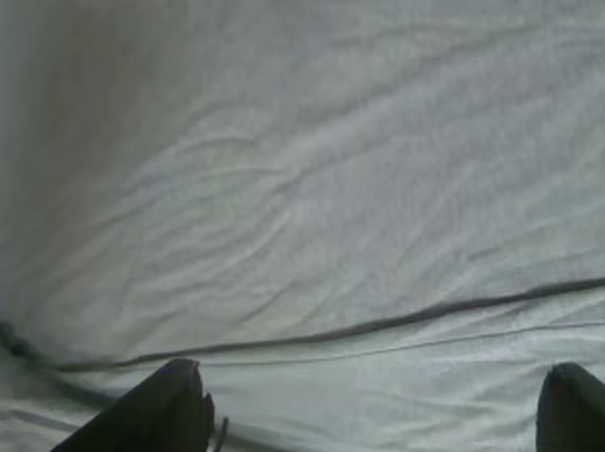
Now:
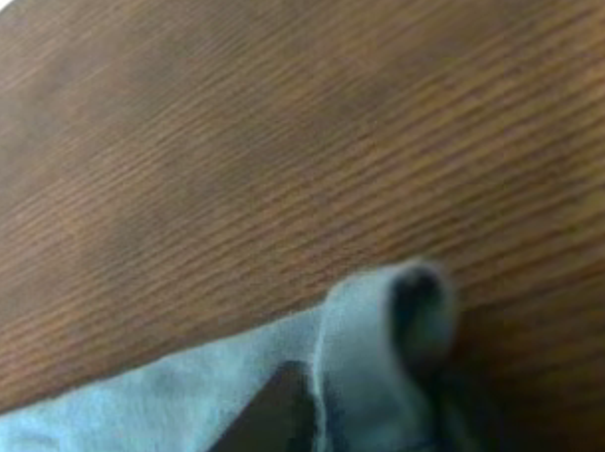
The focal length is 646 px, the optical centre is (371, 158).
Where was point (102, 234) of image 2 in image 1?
out of view
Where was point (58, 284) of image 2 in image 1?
out of view
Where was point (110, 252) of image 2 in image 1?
out of view
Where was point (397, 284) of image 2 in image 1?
out of view
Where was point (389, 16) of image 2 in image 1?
out of view
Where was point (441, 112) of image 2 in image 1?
out of view
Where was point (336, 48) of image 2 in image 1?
out of view
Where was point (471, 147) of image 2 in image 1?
out of view
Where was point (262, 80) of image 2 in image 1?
out of view
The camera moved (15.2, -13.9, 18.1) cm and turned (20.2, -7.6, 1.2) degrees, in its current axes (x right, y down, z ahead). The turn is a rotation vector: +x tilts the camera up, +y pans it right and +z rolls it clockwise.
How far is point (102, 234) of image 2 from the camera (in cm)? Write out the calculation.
In image 1: out of view, so can't triangulate
Depth ≈ 15.7 cm
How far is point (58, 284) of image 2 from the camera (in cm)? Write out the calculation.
In image 1: out of view, so can't triangulate
Depth ≈ 16.1 cm
